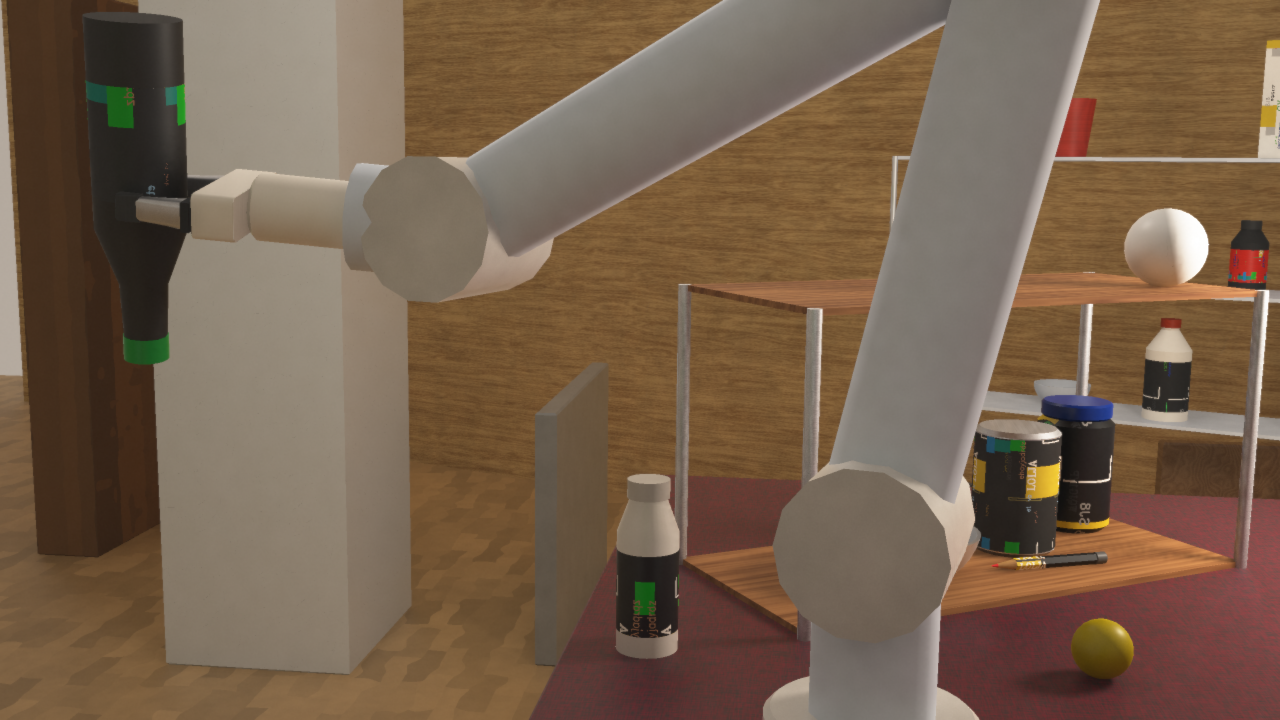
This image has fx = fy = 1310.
- Need depth of the pencil at pixel column 1054, row 561 from the camera. Give it in centimetres. Round it. Don't use digits.
- One hundred eleven centimetres
- Give me the range from the camera to the can at pixel column 1016, row 487. Give it in centimetres. Round it. Don't use digits.
- One hundred thirteen centimetres
- distance from camera to the jar at pixel column 1082, row 460? Give it in centimetres. Round it. Don't use digits.
- One hundred twenty centimetres
- Say how much deeper pixel column 1068, row 469 sits than pixel column 1066, row 680. Give it in centimetres. Round it. Don't use digits.
- Thirty-three centimetres
- So how far away from us is the ball at pixel column 1166, row 247 in this picture? Give it in centimetres. Round it. Don't use digits.
- One hundred nine centimetres
- For my depth test, please say which of pixel column 364, row 478 and pixel column 1279, row 269 is the farther object.
- Pixel column 1279, row 269
- does pixel column 560, row 330 sit closer to the lens than pixel column 908, row 717 does
Return a boolean.
- False
- How distant is the can at pixel column 1016, row 487 from the pencil at pixel column 1054, row 561? Give it in centimetres. Round it. Don't use digits.
- Seven centimetres
